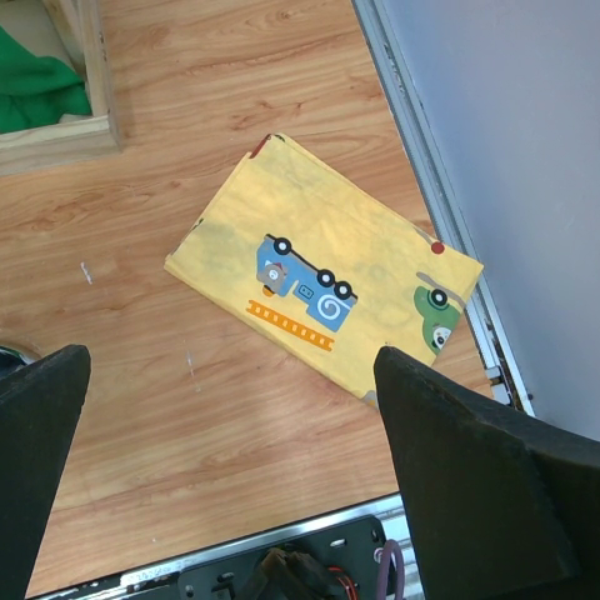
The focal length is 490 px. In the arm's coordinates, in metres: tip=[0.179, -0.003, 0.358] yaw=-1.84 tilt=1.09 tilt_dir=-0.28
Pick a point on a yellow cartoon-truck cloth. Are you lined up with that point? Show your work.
Yellow cartoon-truck cloth: at (293, 249)
Spot straight below the gripper: (241, 393)
Offset right in the image ≈ 0.054 m
Offset up in the image ≈ 0.148 m
Image right, in the arm's axes = (cos(yaw), sin(yaw)) = (cos(-1.84), sin(-1.84)) = (-0.266, -0.964)
Image up, in the arm's axes = (-sin(yaw), cos(yaw)) = (0.964, -0.266)
Move = offset right * image right + offset up * image up = 0.054 * (-0.266, -0.964) + 0.148 * (0.964, -0.266) = (0.128, -0.091) m
Target = tip + move = (0.179, -0.003) + (0.128, -0.091) = (0.307, -0.094) m
Distance to move = sqrt(0.128^2 + (-0.091)^2) = 0.157 m
Lined up (within 0.02 m)? 0.157 >= 0.02, so no
